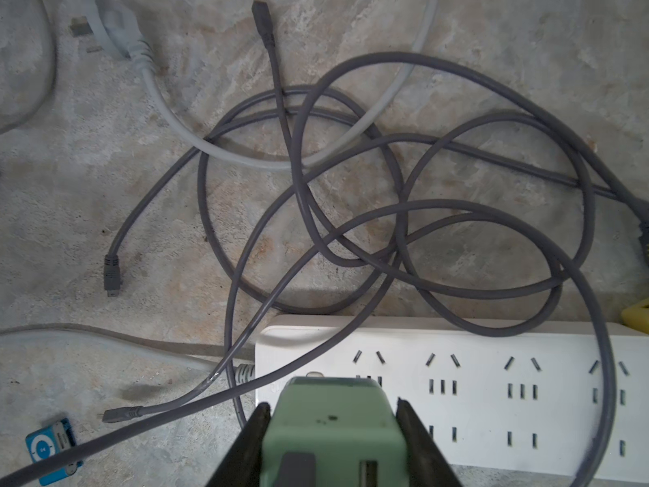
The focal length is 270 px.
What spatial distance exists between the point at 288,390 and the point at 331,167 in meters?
0.139

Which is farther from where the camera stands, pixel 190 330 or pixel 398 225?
pixel 190 330

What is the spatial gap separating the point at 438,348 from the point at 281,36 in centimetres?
22.9

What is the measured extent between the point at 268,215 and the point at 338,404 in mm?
138

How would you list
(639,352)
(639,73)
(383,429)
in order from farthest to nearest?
(639,73) → (639,352) → (383,429)

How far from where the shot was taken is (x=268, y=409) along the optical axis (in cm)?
8.7

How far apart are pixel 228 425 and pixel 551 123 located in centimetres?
29.4

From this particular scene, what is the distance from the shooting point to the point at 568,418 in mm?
142

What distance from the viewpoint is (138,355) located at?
21.4 cm

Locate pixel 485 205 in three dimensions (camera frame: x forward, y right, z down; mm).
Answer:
(169, 100, -21)

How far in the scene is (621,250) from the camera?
0.553ft

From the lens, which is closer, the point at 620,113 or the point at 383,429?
the point at 383,429

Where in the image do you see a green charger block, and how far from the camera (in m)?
(333, 443), 0.073 m

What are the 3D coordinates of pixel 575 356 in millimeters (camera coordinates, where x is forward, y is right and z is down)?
(144, 137, 57)

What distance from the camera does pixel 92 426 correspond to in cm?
22.0

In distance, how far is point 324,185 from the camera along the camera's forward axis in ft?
0.655

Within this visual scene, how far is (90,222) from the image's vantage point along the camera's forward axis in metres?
0.229

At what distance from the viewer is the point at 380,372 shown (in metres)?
0.159
